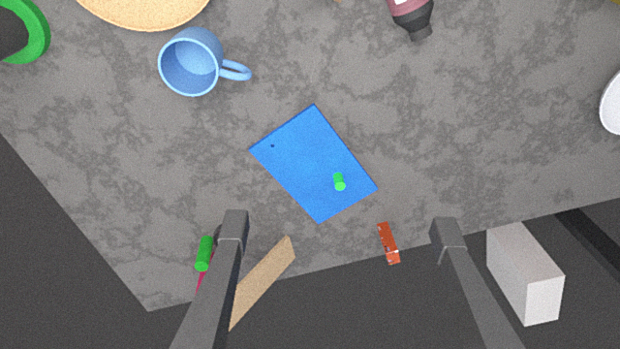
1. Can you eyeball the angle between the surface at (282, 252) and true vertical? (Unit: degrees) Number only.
41
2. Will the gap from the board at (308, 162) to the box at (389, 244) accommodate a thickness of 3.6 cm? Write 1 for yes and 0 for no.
1
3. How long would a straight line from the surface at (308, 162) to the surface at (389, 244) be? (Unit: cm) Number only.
21.0
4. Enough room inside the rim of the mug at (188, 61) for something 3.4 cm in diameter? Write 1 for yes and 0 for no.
1
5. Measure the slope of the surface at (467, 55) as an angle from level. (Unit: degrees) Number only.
0
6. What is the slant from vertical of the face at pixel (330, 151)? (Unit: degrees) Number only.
90
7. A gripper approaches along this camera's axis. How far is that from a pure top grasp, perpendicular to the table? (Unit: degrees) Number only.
34
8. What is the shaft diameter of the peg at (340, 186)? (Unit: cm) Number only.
1.7
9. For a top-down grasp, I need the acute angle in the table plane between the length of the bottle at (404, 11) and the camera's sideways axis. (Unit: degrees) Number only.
62
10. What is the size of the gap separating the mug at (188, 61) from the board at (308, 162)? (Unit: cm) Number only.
10.0
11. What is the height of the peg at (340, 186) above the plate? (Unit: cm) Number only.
3.0
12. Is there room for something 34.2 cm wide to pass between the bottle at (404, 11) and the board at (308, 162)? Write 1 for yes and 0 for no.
0
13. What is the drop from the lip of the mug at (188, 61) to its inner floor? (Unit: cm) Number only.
7.0
